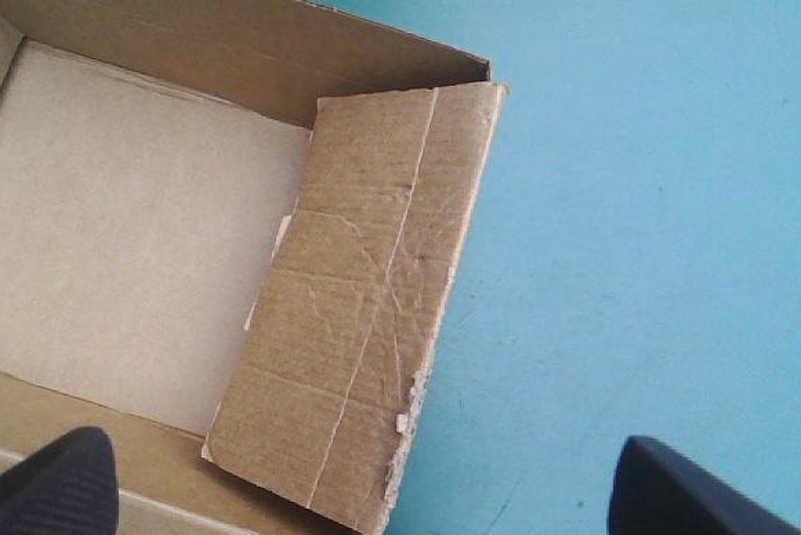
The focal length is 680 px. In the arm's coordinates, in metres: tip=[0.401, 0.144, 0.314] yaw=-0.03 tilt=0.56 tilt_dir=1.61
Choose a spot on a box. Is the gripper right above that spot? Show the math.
Box: at (195, 208)
Spot straight below the gripper: (371, 460)
Offset right in the image ≈ -0.098 m
Offset up in the image ≈ 0.126 m
Image right, in the arm's axes = (cos(yaw), sin(yaw)) = (cos(-0.03), sin(-0.03)) = (1.000, -0.030)
Image up, in the arm's axes = (-sin(yaw), cos(yaw)) = (0.030, 1.000)
Move = offset right × image right + offset up × image up = -0.098 × (1.000, -0.030) + 0.126 × (0.030, 1.000) = (-0.094, 0.129) m
Target = tip + move = (0.401, 0.144) + (-0.094, 0.129) = (0.307, 0.273) m
Length of the move = √((-0.094)² + 0.129²) = 0.160 m
Lined up (within 0.02 m)? 0.160 ≥ 0.02, so no
